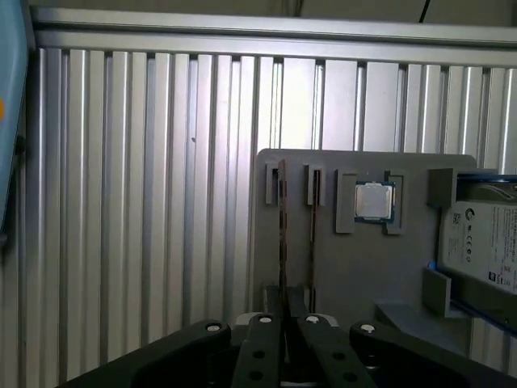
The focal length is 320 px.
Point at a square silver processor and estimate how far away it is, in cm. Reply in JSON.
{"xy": [374, 197], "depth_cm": 28.6}
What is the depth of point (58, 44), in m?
0.294
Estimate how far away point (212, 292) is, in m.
0.306
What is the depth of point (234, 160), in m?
0.300
